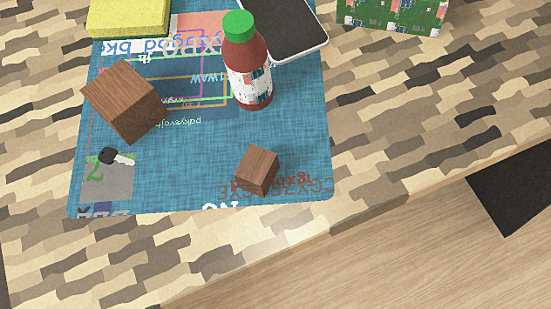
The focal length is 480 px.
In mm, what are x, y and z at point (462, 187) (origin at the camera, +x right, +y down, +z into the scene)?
(511, 91, 1279)

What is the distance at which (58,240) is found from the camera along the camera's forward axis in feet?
1.643

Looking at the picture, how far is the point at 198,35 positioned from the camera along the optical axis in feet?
1.976

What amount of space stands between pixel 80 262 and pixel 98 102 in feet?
0.535

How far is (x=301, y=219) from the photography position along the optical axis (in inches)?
19.22

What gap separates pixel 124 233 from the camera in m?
0.498

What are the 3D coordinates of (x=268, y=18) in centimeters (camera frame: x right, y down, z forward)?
(-0.9, -17.0, 59.5)

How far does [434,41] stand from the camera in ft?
1.873

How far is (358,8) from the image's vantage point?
22.05 inches

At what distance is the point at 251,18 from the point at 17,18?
0.374 meters

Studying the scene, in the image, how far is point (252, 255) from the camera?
47.7 centimetres

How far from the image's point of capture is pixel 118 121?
0.498 metres
